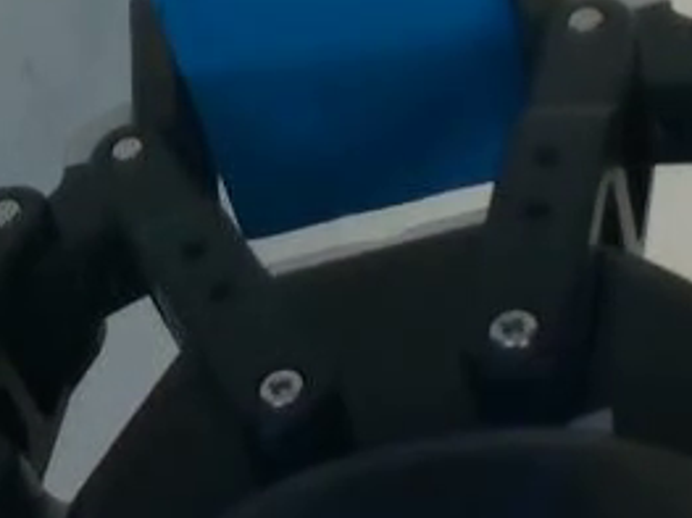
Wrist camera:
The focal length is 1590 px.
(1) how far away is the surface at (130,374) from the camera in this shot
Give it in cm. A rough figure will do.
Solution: 45 cm
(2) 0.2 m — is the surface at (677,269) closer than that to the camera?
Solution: No
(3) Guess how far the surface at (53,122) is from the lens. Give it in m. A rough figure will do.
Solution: 0.39 m
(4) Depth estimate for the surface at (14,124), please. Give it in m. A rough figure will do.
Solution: 0.39 m
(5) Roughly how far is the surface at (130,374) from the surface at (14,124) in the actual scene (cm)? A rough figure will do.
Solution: 9 cm
